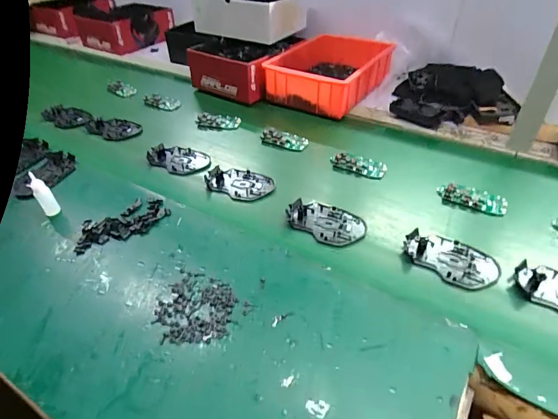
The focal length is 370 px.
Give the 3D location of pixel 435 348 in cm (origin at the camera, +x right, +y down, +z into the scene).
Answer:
(16.8, 14.9, 39.9)

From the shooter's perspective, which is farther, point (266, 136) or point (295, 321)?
point (266, 136)

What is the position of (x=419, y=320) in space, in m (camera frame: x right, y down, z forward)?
(0.161, 0.127, 0.425)

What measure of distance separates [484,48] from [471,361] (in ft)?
3.566

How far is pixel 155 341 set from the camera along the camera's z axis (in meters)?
0.418

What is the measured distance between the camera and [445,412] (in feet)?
1.156

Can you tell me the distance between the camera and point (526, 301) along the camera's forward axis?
44.5 cm

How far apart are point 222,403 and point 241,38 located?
0.843m

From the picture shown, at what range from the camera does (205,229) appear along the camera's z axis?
1.831ft

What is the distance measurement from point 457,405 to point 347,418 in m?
0.106

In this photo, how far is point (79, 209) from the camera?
587 mm

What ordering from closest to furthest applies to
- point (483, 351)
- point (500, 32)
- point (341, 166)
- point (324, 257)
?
1. point (483, 351)
2. point (324, 257)
3. point (341, 166)
4. point (500, 32)

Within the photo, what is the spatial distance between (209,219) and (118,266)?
145 mm

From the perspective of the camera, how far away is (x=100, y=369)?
40.0 cm

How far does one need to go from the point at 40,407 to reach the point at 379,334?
35.7 centimetres

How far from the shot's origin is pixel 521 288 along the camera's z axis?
457 millimetres

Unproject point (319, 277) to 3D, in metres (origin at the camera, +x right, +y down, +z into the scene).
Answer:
(0.052, 0.087, 0.478)

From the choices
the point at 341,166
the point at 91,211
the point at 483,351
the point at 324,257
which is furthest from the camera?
the point at 341,166

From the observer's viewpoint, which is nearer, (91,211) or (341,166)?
(91,211)

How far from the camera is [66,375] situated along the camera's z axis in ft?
1.296

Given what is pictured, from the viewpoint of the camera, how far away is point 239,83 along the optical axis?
85.7cm

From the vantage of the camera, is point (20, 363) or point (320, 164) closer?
point (20, 363)

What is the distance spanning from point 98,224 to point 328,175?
381 mm
